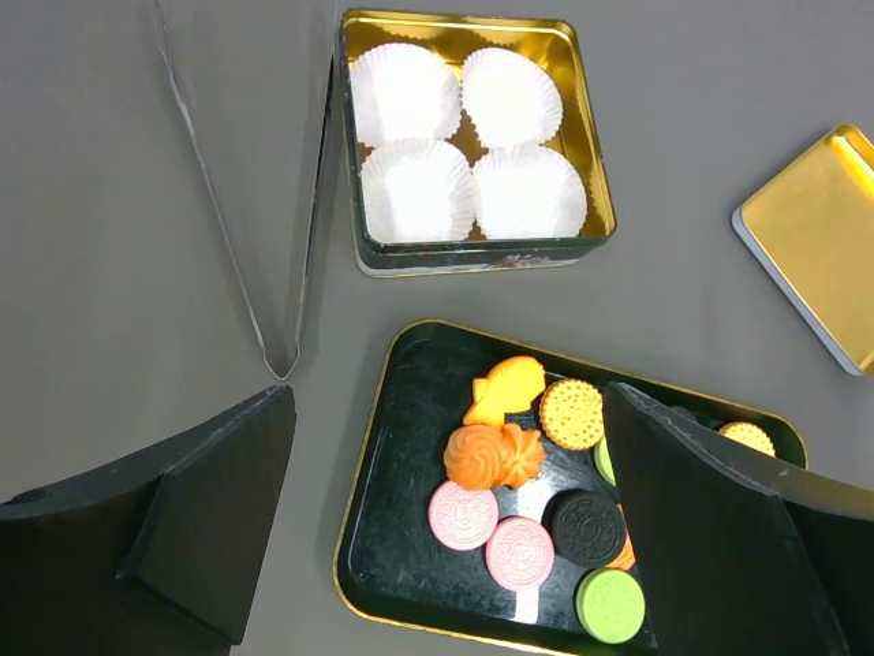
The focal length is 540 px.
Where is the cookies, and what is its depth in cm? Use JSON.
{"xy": [570, 413], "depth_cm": 36.2}
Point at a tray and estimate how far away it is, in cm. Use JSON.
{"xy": [396, 451], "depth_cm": 34.3}
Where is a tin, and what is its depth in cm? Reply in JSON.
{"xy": [471, 256], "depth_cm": 35.2}
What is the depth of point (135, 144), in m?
0.353
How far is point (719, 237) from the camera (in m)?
0.441
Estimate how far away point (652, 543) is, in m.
0.114
